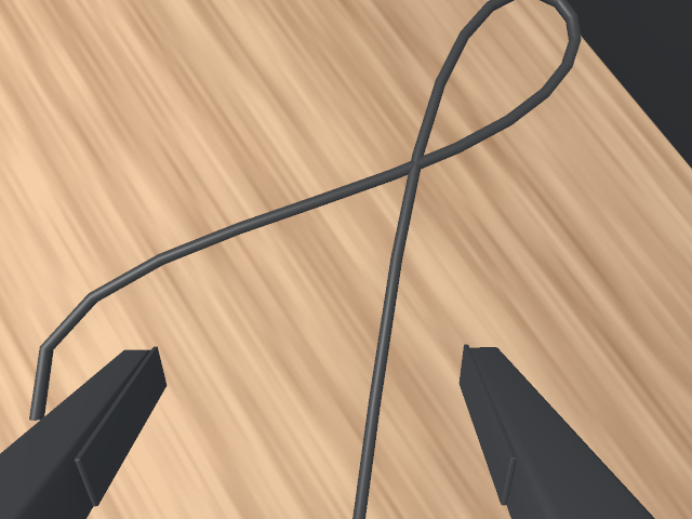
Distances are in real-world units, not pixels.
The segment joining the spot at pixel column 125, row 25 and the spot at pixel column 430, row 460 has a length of 17.9 centimeters.
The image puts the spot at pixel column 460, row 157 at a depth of 14.1 centimeters.
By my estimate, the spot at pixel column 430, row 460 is 12.8 centimeters from the camera.
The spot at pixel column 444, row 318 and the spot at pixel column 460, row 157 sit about 5.4 centimeters from each other.
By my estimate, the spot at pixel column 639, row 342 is 13.2 centimeters from the camera.
